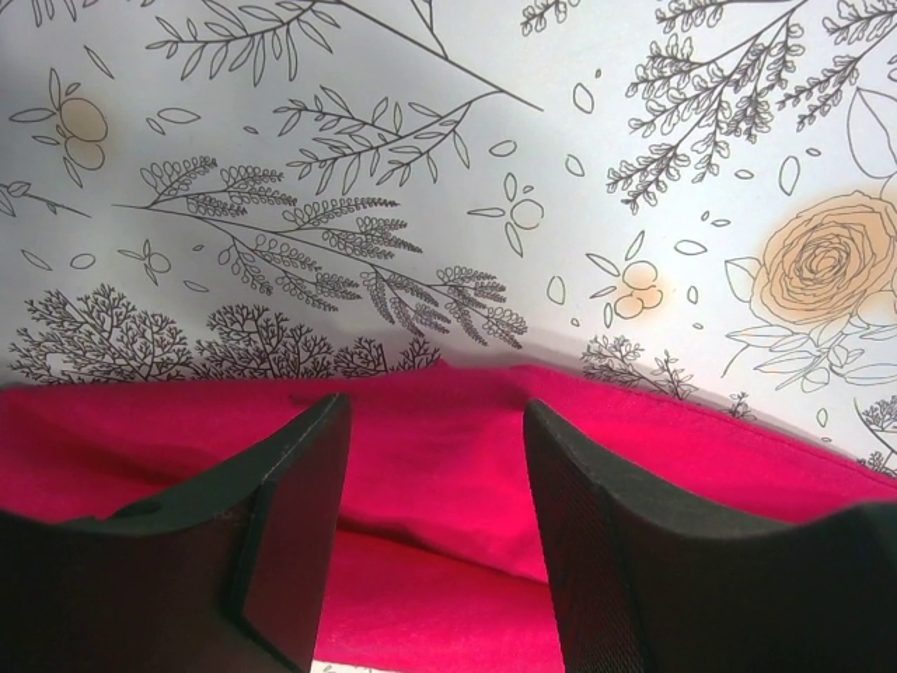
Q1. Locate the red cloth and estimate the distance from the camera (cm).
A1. <140, 449>, 17 centimeters

